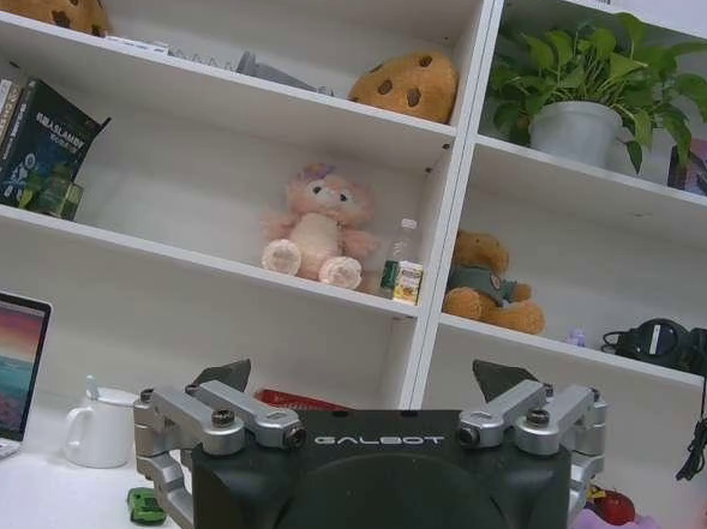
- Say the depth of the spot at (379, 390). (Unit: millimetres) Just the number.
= 1012
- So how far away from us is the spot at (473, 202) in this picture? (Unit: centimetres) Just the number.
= 112.4
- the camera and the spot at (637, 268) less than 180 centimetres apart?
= Yes.
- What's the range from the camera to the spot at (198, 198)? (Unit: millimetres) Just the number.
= 1060
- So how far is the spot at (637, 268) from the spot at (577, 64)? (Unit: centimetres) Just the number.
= 54.3
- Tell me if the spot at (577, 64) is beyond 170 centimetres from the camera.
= No.
